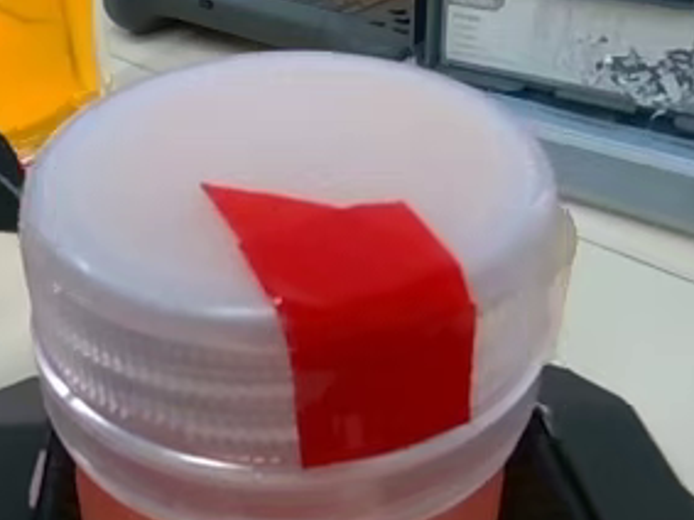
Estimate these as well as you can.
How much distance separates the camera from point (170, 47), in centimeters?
54cm
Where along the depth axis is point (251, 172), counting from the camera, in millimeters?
66mm
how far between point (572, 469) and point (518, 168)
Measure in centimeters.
2cm
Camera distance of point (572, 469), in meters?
0.07m
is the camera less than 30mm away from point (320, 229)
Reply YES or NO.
NO
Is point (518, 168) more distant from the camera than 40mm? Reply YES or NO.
YES
